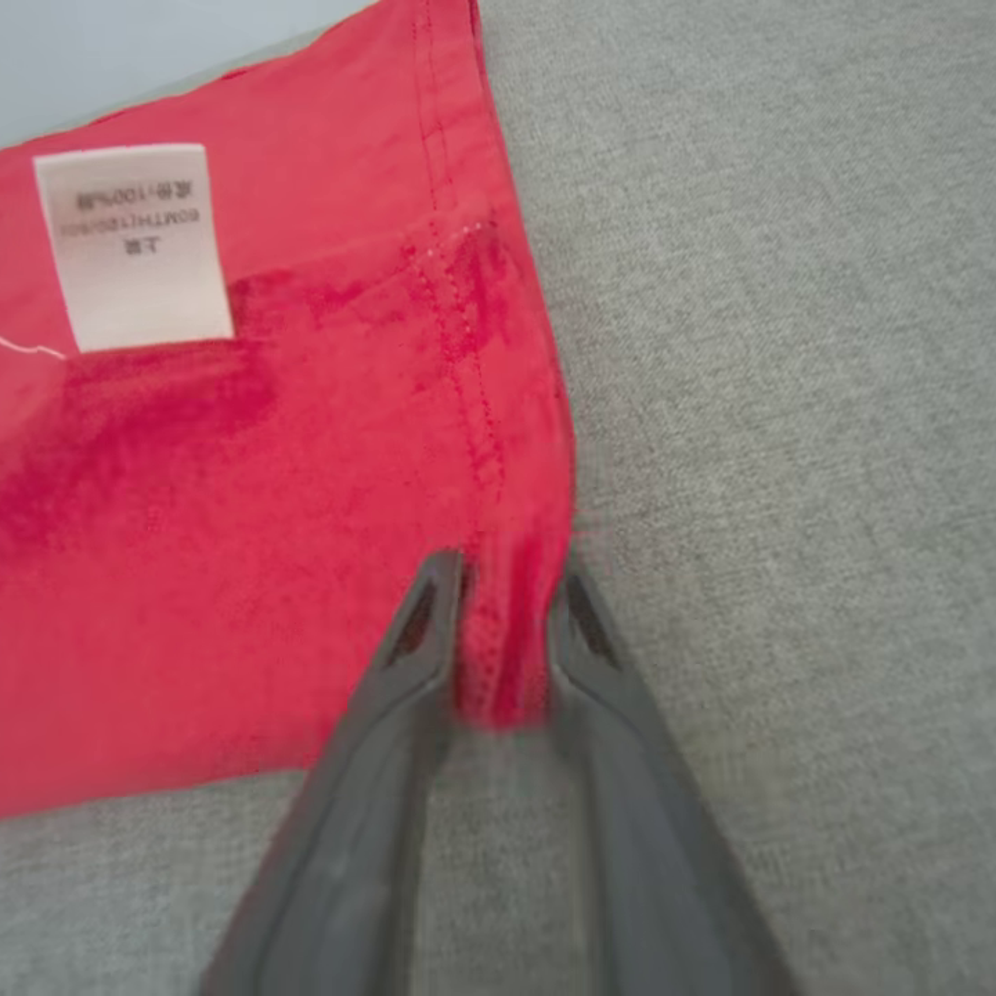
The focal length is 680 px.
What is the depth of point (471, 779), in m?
0.094
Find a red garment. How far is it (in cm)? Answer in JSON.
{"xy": [29, 569], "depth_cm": 11.6}
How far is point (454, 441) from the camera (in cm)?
11.5
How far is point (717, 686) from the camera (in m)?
0.094
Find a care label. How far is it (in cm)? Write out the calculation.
Pixel: (127, 195)
Endpoints: (118, 147), (147, 344)
Size in the image = sqrt((147 - 118)**2 + (344 - 147)**2) = 199 px
True size ~ 3.3 cm
Depth = focal length * true size / size in the image = 680 * 3.3 / 199 = 11.3 cm
